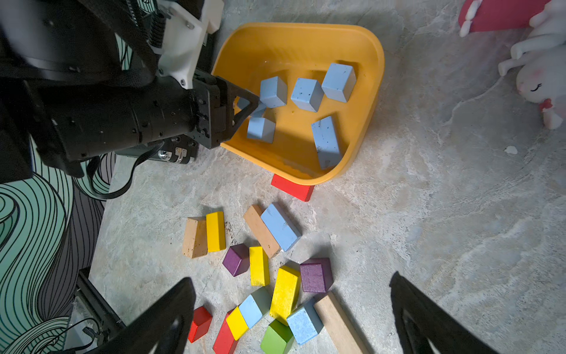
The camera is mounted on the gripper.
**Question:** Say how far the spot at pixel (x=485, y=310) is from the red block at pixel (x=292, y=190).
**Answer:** The real-world distance between the spot at pixel (x=485, y=310) and the red block at pixel (x=292, y=190) is approximately 22.1 centimeters.

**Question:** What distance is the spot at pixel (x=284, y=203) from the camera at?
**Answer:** In camera coordinates, the spot at pixel (x=284, y=203) has a depth of 29.4 centimeters.

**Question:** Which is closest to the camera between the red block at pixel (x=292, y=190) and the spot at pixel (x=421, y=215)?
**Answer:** Between the spot at pixel (x=421, y=215) and the red block at pixel (x=292, y=190), the nearer to the camera turns out to be the spot at pixel (x=421, y=215).

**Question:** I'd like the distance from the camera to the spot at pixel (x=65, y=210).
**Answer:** The image puts the spot at pixel (x=65, y=210) at a depth of 53.3 centimeters.

